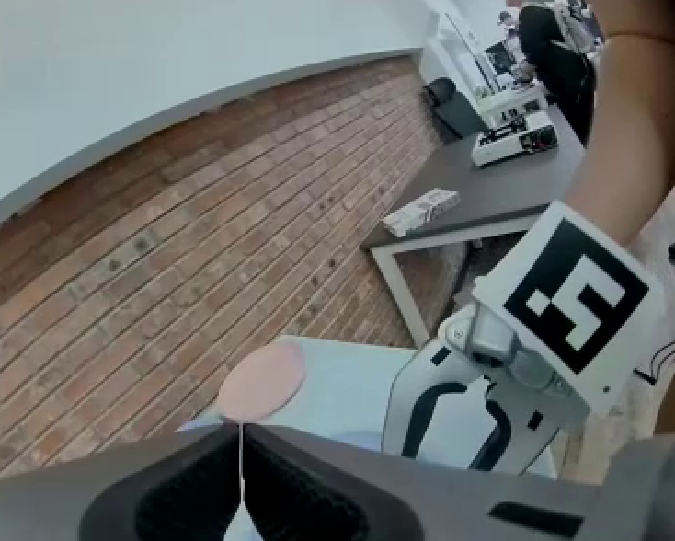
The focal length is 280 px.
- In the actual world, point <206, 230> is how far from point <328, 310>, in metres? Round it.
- 0.54 metres or so.
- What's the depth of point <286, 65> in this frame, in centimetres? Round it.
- Its depth is about 89 centimetres.
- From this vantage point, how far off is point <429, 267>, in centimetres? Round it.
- Roughly 169 centimetres.
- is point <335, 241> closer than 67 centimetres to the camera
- No
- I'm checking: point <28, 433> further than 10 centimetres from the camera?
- Yes
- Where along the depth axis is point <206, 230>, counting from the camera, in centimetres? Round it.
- About 75 centimetres.
